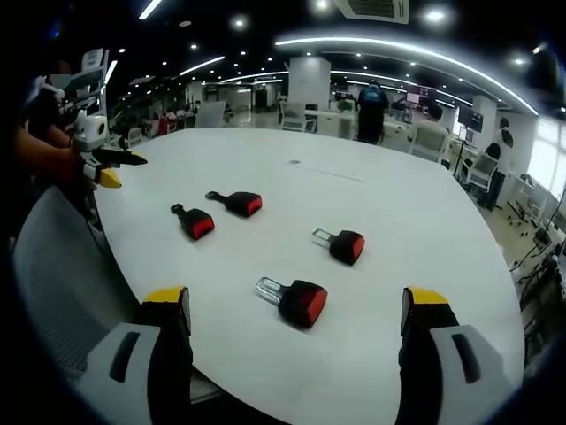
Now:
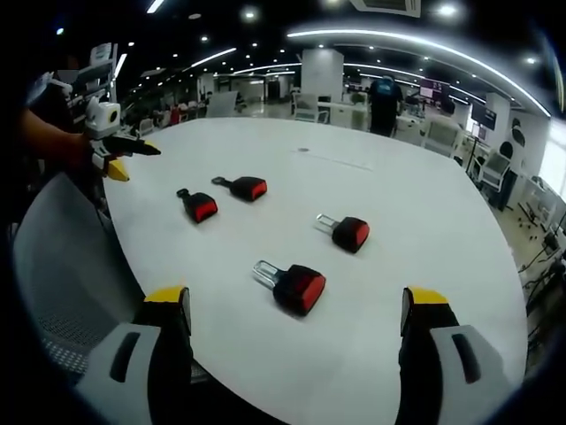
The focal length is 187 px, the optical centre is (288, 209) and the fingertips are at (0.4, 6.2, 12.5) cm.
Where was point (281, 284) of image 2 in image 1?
[286, 300]
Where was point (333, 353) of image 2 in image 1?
[337, 362]
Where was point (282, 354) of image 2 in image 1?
[291, 365]
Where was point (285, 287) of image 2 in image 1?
[289, 302]
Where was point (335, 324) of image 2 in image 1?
[338, 333]
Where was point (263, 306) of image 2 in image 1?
[268, 321]
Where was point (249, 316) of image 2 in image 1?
[256, 331]
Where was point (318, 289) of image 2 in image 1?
[321, 302]
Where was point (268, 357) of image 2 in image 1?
[278, 368]
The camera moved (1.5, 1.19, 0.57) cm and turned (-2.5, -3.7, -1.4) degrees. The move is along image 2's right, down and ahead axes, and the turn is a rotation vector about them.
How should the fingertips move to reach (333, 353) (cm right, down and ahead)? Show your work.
Same point in image 1: (337, 362)
Lens distortion: too large to triangulate
Depth ≈ 14.7 cm
Right of the camera ≈ 4.7 cm
Down from the camera ≈ 14.9 cm
Offset = (right, down, depth) − fingertips = (4.7, 14.9, 14.7) − (0.4, 6.2, 12.5) = (4.3, 8.7, 2.2) cm
Would closing now pinch that exact spot? no
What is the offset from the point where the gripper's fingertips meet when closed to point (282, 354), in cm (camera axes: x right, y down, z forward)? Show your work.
Same point in image 1: (291, 365)
Lens distortion: too large to triangulate
Depth ≈ 14.9 cm
Right of the camera ≈ -0.6 cm
Down from the camera ≈ 14.8 cm
Offset = (right, down, depth) − fingertips = (-0.6, 14.8, 14.9) − (0.4, 6.2, 12.5) = (-1.0, 8.6, 2.4) cm
Would closing now pinch that exact spot? no
